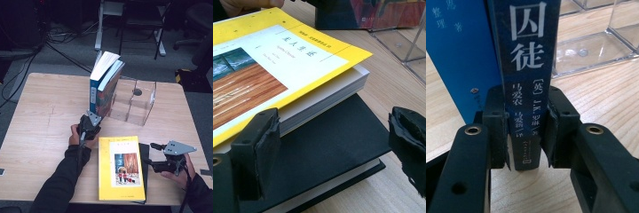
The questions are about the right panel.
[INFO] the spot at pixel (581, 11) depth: 24.9 centimetres
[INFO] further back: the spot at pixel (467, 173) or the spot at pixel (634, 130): the spot at pixel (634, 130)
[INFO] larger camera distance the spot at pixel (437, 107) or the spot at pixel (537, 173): the spot at pixel (437, 107)
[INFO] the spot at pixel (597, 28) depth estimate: 22.4 centimetres
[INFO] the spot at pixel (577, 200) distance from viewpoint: 11.2 centimetres
